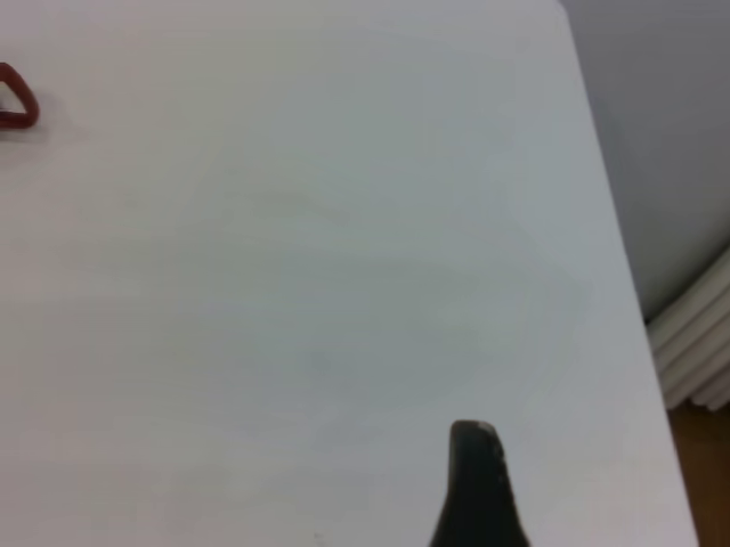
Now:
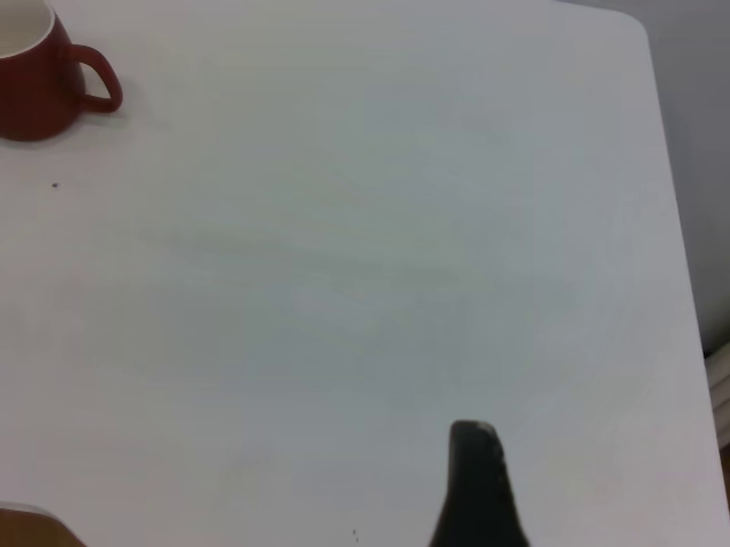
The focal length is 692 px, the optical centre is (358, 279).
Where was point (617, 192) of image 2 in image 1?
[549, 174]
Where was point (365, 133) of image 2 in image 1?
[296, 132]
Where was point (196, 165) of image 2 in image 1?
[123, 176]
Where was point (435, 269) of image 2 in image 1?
[376, 265]
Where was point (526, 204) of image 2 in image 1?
[462, 193]
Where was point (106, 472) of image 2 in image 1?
[51, 502]
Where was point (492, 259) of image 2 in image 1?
[432, 250]
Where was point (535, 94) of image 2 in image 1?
[463, 82]
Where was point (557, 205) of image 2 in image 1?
[492, 192]
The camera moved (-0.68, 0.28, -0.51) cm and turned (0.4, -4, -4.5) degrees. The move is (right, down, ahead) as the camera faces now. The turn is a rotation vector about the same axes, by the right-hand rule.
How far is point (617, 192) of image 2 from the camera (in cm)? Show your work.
Match in image 1: (549, 174)
Lens distortion: small
Without the rotation = (549, 174) rotated by (-0.4, 4, 4.5) degrees = (610, 194)
Shift in x = 610 − 617 = -7 px, too small to triangulate
Estimated depth ≈ 56.1 cm
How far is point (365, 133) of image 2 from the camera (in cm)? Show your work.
Match in image 1: (296, 132)
Lens distortion: small
Without the rotation = (296, 132) rotated by (-0.4, 4, 4.5) degrees = (356, 135)
Shift in x = 356 − 365 = -9 px, too small to triangulate
Estimated depth ≈ 56.9 cm
